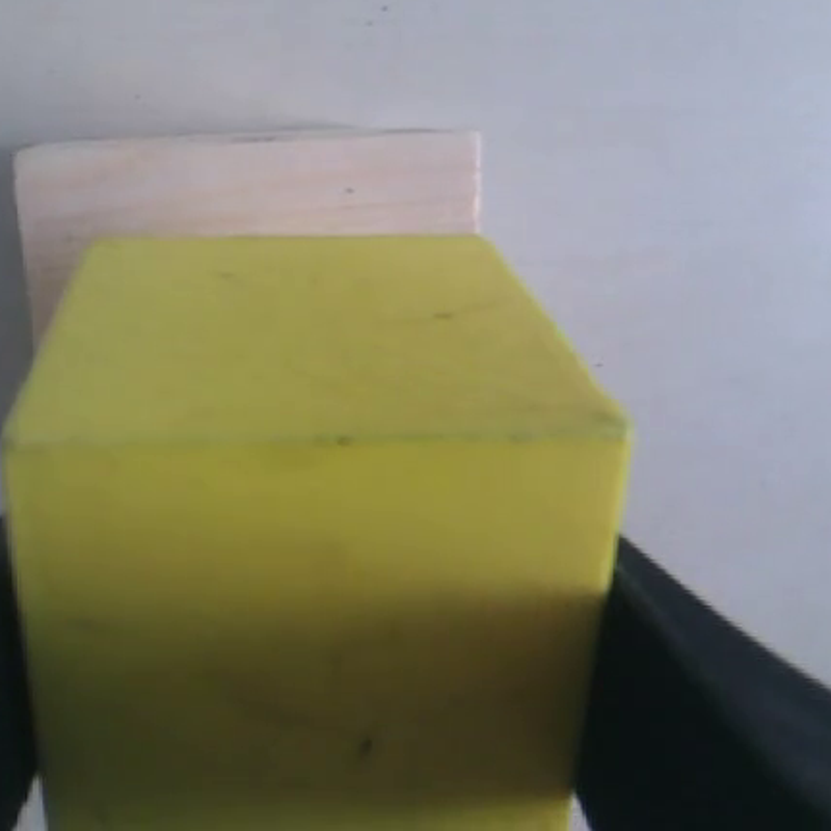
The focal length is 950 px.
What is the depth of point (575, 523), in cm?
8.8
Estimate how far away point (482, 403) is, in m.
0.09
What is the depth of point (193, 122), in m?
0.23
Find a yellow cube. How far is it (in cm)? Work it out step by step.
Position in the image: (317, 469)
Edges: (10, 534), (614, 534)
Span in pixels = 614 - 10 = 604 px
True span ≈ 5.5 cm
Depth = focal length * true span / span in pixels = 950 * 5.5 / 604 = 8.7 cm
